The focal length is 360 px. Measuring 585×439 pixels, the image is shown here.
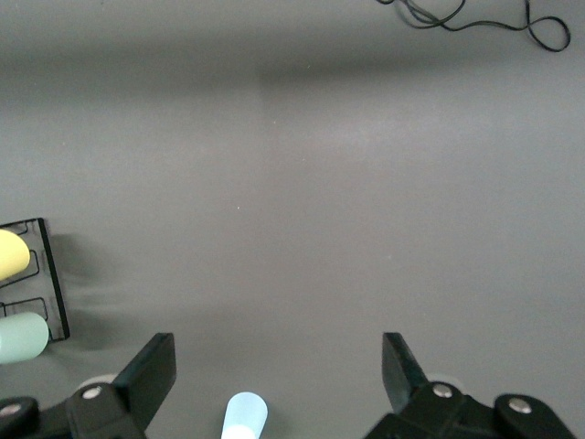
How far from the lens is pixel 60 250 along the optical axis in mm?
638

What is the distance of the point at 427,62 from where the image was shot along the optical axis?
58.9 cm

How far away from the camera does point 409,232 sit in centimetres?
61.6

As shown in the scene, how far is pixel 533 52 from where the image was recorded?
0.583 meters

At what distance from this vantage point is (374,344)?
0.636m

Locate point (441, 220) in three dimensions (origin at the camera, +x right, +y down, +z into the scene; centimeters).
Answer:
(25.5, 0.0, 61.3)

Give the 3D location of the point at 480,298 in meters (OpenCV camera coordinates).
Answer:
(0.328, 0.138, 0.623)

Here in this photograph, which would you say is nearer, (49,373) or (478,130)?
(478,130)

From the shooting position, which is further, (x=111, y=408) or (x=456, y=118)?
(x=456, y=118)

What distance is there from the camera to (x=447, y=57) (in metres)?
0.588

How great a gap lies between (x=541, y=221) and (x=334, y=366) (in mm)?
444

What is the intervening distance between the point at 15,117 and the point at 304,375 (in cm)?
69.1

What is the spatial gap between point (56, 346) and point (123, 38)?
57.0 centimetres

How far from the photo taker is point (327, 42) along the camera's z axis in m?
0.591

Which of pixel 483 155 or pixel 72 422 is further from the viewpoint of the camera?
pixel 483 155

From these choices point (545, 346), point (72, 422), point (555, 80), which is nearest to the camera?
point (72, 422)

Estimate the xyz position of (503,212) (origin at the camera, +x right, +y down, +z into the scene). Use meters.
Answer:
(0.360, -0.014, 0.608)

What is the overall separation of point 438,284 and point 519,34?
441 millimetres

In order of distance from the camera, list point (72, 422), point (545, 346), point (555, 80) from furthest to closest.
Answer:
point (545, 346) > point (555, 80) > point (72, 422)

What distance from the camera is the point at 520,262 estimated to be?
61.5 centimetres

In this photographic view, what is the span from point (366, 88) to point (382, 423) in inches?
23.17

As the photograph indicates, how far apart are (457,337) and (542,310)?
0.512 ft

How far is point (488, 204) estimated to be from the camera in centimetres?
60.8
